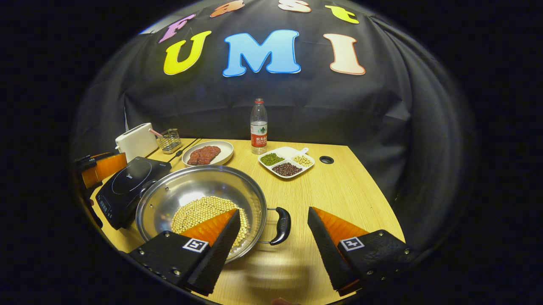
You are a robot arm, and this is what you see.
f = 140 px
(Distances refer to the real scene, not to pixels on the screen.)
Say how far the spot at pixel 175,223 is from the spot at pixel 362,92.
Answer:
79.0 cm.
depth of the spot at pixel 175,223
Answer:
19.7 cm.
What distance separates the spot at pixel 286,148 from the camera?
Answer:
52.2 cm.
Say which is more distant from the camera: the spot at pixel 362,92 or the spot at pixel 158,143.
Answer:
The spot at pixel 158,143.
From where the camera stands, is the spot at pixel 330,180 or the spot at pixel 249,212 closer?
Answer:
The spot at pixel 249,212.
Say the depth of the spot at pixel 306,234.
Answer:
21.8 cm.
